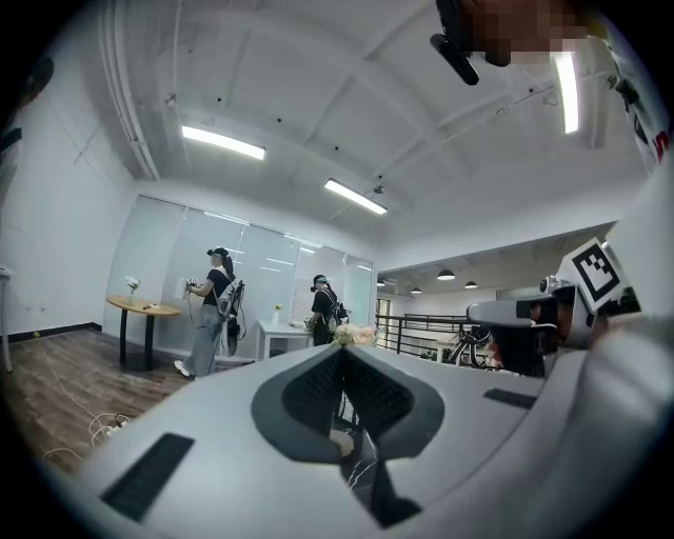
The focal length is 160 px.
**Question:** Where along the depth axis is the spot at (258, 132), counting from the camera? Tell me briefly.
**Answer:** 201 cm, roughly.

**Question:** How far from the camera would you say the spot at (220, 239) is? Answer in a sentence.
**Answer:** The depth is 238 cm.

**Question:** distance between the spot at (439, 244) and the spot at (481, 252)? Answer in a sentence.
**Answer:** My estimate is 84 cm.

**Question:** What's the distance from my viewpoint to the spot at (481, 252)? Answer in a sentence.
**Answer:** It's about 218 cm away.

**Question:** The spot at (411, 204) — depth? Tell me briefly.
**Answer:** Roughly 369 cm.

